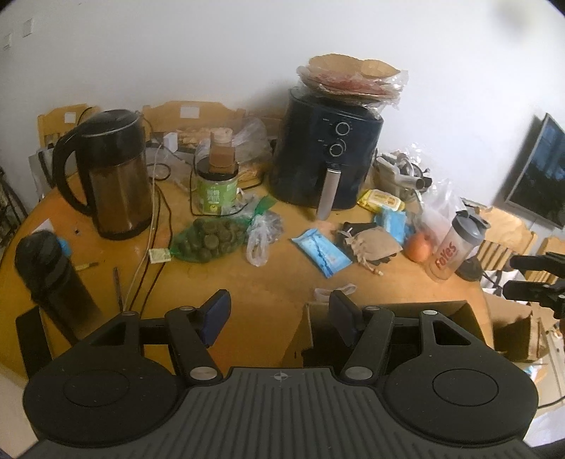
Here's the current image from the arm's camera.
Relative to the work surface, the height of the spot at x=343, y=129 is 23.1 centimeters.
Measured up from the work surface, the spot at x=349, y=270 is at 0.0 centimeters.
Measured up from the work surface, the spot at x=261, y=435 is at 34.0 centimeters.
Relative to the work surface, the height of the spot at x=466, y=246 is 13.1 centimeters.
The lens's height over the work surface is 39.3 centimeters.
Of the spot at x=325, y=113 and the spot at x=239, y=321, the spot at x=325, y=113 is higher.
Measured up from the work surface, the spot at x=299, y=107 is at 24.9 centimeters.
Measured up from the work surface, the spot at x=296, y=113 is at 23.2 centimeters.
